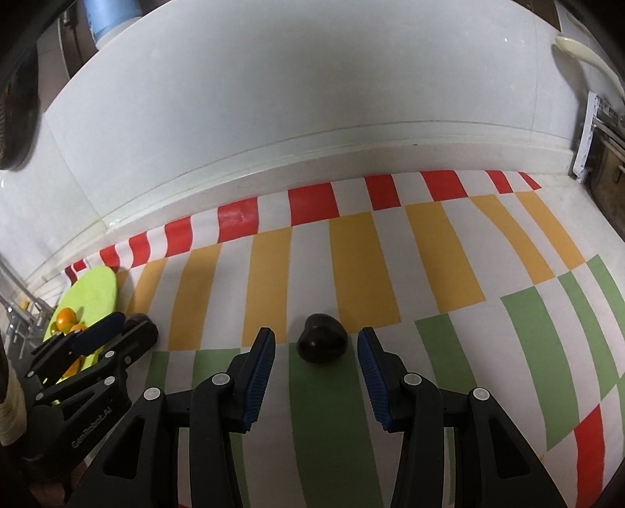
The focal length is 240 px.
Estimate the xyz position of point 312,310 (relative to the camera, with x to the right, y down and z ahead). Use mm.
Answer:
(-2, 26, 153)

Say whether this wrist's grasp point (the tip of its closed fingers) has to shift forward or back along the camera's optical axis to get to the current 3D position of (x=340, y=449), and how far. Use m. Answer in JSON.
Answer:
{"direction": "back", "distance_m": 0.033}

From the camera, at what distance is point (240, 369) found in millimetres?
83

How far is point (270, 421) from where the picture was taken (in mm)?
111

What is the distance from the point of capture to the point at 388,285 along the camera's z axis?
6.07 inches

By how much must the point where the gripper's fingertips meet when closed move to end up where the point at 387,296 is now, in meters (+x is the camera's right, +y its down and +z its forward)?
(0.044, -0.019, 0.020)

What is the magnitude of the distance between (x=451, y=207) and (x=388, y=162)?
0.07 metres

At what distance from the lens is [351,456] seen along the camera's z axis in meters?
0.09

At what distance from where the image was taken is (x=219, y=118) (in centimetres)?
17.3

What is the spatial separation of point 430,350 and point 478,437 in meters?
0.08

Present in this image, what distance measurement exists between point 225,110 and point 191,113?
3.4 centimetres

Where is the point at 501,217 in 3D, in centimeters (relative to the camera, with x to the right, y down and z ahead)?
(17.2, -4.8, 17.1)

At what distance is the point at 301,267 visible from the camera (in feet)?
0.58

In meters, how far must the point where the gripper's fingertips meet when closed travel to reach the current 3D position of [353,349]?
0.02

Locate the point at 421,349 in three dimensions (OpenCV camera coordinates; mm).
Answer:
(60, 46, 122)

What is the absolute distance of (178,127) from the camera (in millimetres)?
169

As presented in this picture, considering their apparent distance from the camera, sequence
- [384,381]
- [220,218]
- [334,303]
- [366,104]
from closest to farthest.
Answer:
[384,381], [334,303], [366,104], [220,218]

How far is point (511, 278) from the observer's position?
0.440 ft

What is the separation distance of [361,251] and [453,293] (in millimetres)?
74

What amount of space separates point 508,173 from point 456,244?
15.6 cm

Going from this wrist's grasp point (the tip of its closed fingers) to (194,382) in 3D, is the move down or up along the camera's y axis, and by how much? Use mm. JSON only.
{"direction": "down", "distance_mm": 39}

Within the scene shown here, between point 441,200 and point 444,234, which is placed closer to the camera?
point 444,234

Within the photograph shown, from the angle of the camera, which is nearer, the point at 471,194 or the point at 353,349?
the point at 353,349

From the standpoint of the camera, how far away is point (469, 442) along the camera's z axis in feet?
0.16

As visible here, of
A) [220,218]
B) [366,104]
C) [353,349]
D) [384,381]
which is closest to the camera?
[384,381]
